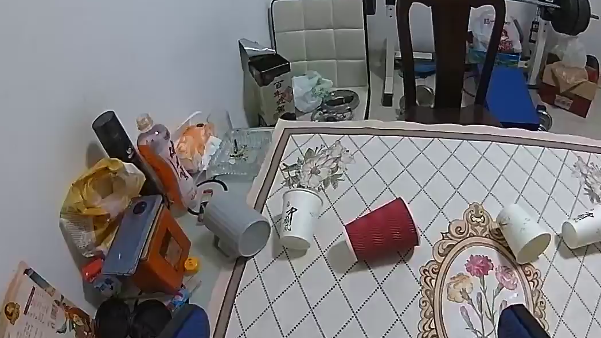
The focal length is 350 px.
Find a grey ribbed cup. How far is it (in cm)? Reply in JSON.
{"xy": [238, 226], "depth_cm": 55.2}
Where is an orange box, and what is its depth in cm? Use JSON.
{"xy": [159, 249], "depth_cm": 51.4}
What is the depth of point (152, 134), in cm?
55.2
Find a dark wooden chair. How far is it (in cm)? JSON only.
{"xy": [449, 49], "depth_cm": 122.3}
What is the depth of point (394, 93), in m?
2.17
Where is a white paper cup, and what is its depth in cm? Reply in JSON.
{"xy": [299, 218], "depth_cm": 57.8}
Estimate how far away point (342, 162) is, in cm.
73.9
